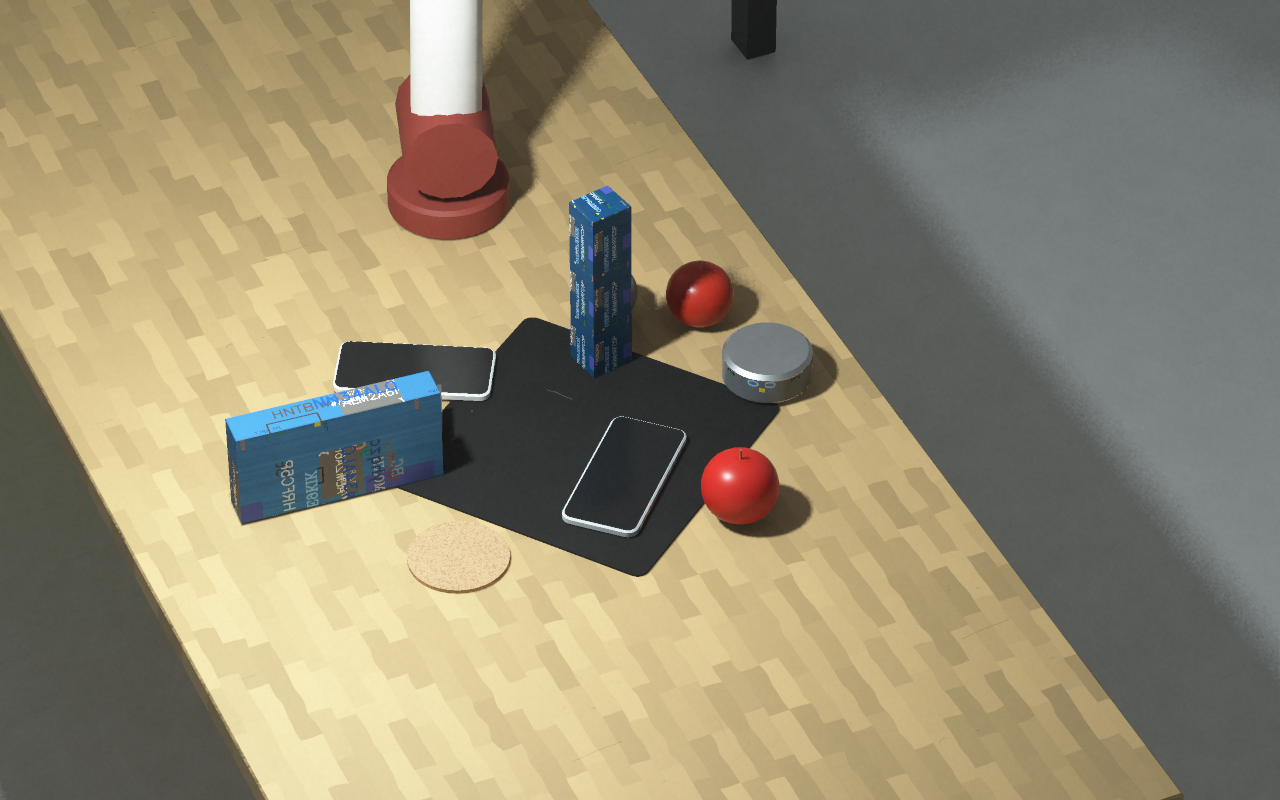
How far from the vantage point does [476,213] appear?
15.335 feet

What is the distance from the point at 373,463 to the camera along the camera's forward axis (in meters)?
4.383

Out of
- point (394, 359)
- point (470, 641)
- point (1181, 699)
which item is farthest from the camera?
point (1181, 699)

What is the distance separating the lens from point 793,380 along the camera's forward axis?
14.716 feet

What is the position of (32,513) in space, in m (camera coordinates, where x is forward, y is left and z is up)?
(5.344, 0.674, -0.126)

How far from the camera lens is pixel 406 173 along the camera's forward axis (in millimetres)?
4640

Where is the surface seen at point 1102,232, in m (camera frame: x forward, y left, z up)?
(5.724, -0.549, 0.199)

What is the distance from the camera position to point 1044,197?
577.5 centimetres

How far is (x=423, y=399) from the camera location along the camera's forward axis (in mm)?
4356

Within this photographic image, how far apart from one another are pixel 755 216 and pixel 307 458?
148.9 cm

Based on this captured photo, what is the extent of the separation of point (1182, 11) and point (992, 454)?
89.4 centimetres

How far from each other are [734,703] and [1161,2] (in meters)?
2.110

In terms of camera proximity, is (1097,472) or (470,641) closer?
(470,641)

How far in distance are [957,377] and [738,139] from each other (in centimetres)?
51.0

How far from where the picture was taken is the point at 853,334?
5.580 meters

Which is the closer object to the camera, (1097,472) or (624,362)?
(624,362)

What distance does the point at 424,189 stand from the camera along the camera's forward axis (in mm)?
4655

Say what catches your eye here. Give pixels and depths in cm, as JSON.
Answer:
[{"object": "box", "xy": [600, 281], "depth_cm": 445.7}, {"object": "coaster", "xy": [458, 557], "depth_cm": 433.6}]
